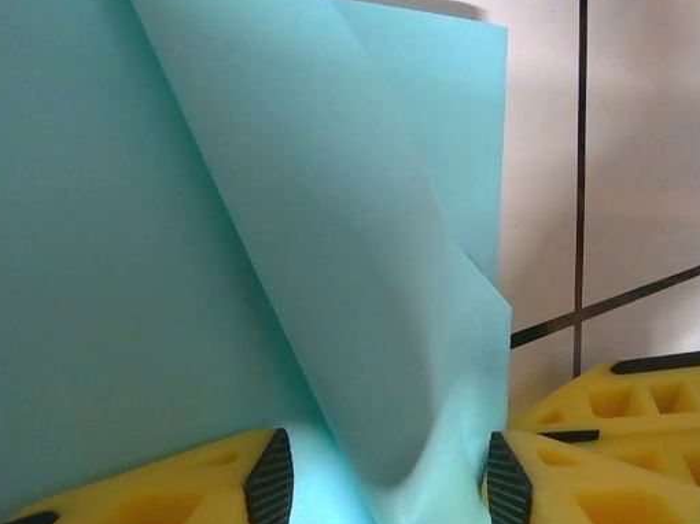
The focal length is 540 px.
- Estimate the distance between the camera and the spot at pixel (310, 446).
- 10.1 centimeters
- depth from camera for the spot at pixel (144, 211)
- 7.9 centimeters
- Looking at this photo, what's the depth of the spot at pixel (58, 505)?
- 6.8 centimeters
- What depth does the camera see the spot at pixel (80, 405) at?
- 7.7 centimeters
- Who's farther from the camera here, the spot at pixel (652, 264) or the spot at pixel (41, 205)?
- The spot at pixel (652, 264)
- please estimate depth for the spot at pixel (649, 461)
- 10.3 centimeters
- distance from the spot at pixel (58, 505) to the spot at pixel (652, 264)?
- 17.7 centimeters
